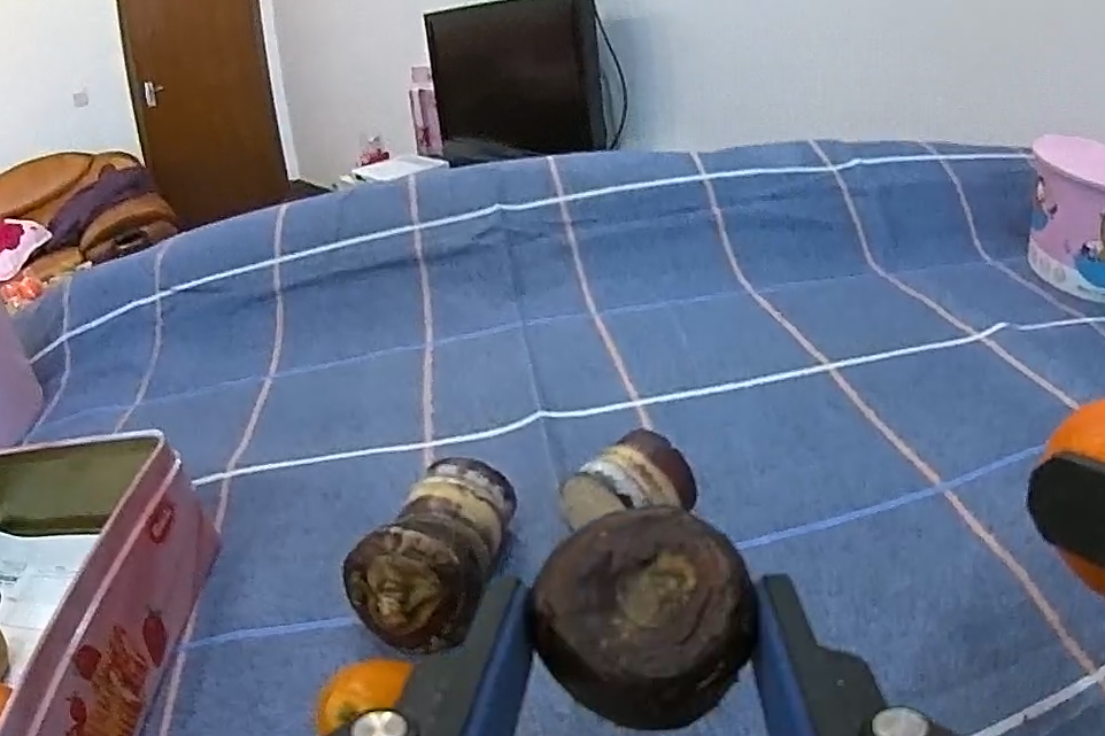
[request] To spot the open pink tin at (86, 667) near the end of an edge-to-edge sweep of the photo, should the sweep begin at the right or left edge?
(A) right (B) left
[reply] A
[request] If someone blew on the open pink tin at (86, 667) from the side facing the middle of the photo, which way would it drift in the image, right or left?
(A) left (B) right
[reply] A
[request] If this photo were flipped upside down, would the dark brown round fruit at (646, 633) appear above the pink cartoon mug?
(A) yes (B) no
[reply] A
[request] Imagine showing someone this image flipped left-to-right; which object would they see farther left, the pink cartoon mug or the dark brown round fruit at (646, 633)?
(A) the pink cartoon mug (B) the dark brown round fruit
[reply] A
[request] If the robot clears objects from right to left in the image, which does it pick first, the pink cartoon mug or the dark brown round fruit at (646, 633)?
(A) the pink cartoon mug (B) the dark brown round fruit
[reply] A
